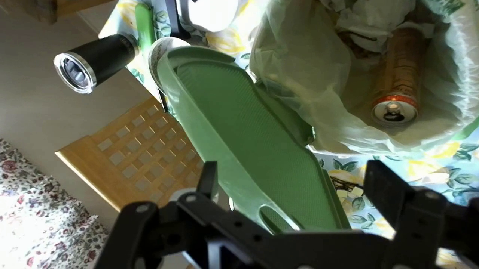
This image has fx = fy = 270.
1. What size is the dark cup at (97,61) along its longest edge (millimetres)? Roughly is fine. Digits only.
174
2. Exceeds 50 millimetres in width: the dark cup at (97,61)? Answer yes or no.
Yes
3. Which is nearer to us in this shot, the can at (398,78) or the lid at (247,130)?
lid
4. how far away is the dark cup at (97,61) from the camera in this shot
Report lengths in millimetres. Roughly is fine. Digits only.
599
